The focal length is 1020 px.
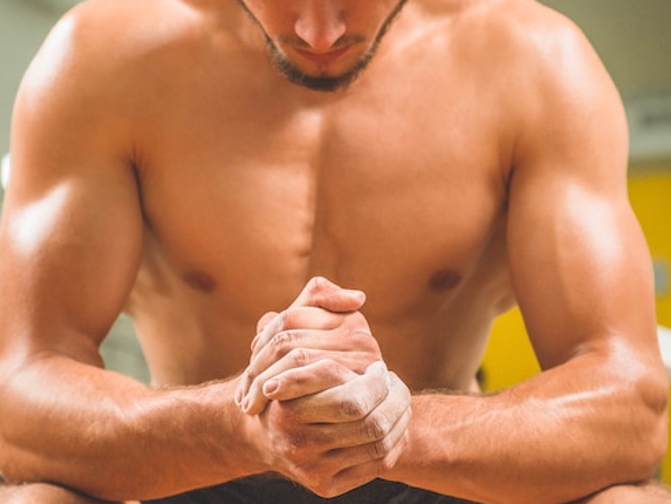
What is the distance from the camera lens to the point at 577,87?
4.03 feet

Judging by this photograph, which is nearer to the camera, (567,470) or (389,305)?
(567,470)

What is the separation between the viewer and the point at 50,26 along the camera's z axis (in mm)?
4732

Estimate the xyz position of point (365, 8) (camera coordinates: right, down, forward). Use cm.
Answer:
(3, -26, 110)

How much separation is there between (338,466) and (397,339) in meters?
0.43

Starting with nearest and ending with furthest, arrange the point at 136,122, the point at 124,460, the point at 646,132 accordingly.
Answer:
1. the point at 124,460
2. the point at 136,122
3. the point at 646,132

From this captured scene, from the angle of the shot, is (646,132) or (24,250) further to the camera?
(646,132)

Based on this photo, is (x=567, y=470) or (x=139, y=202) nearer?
(x=567, y=470)

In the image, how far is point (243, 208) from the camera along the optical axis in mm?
1226

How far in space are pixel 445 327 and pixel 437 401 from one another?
0.29 meters

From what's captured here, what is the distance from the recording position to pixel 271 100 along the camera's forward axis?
4.15 ft

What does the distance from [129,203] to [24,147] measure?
0.14 m

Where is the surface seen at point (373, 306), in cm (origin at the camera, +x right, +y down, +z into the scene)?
(5, 7, 126)

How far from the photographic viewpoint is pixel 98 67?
1.23m

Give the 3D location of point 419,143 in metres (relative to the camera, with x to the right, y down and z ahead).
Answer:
(0.10, -0.13, 1.25)

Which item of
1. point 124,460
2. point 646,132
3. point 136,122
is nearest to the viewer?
point 124,460

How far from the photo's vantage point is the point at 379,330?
4.17ft

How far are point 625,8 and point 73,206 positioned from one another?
3.73m

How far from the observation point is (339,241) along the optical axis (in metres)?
1.24

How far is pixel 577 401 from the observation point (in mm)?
1045

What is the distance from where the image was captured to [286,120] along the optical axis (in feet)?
4.14

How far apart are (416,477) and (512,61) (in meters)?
0.54

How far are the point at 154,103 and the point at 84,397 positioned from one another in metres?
0.38
